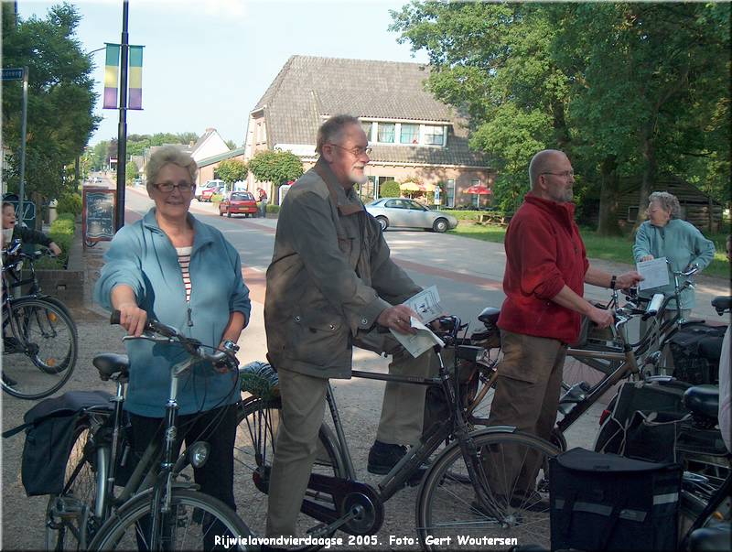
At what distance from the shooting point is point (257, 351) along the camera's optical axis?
30.3 ft

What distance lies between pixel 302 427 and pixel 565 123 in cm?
3500

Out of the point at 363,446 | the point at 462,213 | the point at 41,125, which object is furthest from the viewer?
the point at 462,213

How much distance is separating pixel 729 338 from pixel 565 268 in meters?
1.90

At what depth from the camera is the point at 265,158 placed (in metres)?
51.1

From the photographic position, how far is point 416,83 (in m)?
61.2

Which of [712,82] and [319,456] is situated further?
[712,82]

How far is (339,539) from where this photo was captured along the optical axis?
13.9 feet

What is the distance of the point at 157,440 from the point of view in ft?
10.8

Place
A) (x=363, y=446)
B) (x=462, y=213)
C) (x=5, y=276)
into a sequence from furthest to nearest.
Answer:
(x=462, y=213) > (x=5, y=276) > (x=363, y=446)

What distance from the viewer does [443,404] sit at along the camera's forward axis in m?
3.96

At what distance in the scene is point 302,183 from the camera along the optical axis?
361 cm

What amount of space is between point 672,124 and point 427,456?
95.0ft

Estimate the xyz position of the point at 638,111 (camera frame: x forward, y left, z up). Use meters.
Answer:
(24.95, -8.03, 4.86)

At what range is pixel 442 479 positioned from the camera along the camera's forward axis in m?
3.81

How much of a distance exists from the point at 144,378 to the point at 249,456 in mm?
929

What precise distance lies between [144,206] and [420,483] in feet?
163

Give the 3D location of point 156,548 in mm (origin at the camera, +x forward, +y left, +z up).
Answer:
(3016, 745, -972)

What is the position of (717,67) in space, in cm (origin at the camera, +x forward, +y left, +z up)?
(2298, -956, 567)

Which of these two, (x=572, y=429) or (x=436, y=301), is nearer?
(x=436, y=301)

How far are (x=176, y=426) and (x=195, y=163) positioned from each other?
1105 mm

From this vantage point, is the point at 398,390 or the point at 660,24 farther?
the point at 660,24

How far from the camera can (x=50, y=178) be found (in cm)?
1984
